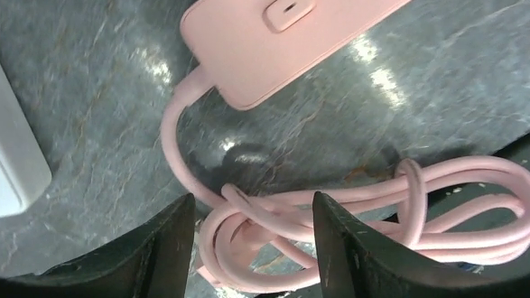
the white power strip at pixel column 5, row 170 axial distance ahead of gripper: 10 mm
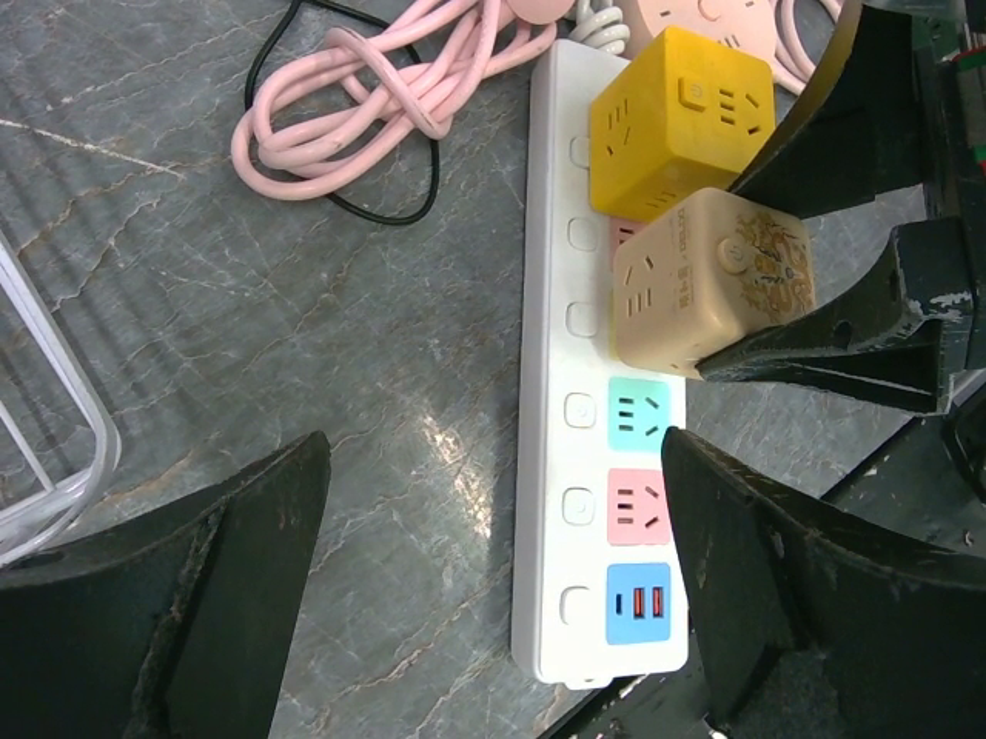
the beige cube plug axial distance ahead of gripper: 78 mm
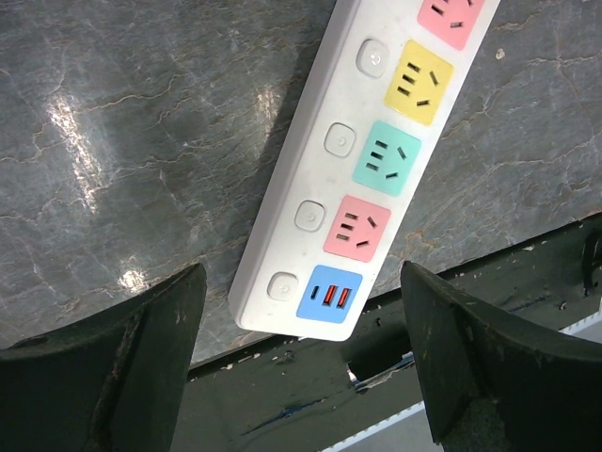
the white adapter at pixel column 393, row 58 axial distance ahead of gripper: 100 mm
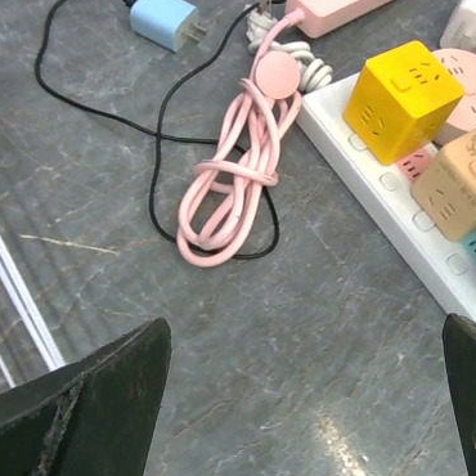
the white power strip axial distance ahead of gripper: 162 mm
